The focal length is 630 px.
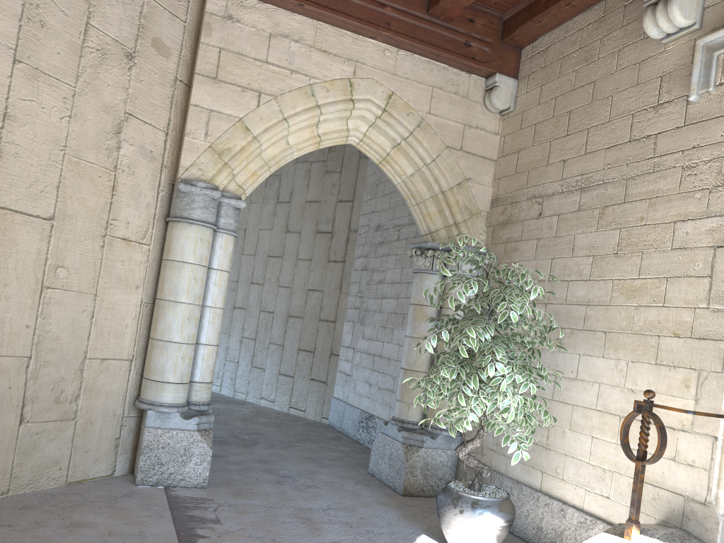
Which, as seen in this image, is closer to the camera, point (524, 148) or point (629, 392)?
point (629, 392)

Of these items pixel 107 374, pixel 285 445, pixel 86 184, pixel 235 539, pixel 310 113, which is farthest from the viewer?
pixel 285 445

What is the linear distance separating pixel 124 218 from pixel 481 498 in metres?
2.43

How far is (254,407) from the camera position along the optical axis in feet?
23.4

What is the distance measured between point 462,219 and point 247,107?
5.32 ft

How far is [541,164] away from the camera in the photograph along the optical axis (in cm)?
398

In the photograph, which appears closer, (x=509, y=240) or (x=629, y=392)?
(x=629, y=392)

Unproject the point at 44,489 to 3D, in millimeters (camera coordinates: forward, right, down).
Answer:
(3222, -1631, 972)

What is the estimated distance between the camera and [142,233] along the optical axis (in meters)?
3.62

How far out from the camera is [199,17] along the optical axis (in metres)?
3.83

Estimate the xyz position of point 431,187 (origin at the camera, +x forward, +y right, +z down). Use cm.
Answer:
(438, 49, -79)

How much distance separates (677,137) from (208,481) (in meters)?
3.21

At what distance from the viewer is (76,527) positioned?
9.12 feet

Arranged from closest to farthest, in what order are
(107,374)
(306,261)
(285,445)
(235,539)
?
(235,539)
(107,374)
(285,445)
(306,261)

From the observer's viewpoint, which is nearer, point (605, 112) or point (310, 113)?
point (605, 112)

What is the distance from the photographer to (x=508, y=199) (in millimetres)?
4257

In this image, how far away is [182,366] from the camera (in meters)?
3.62

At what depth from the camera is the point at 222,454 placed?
4594mm

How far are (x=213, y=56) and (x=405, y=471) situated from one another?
9.41 feet

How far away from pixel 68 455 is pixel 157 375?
2.01 feet

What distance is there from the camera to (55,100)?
9.96 ft

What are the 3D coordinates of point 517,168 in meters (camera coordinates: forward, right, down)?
(4.21, 1.05, -0.89)

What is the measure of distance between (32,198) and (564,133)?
117 inches
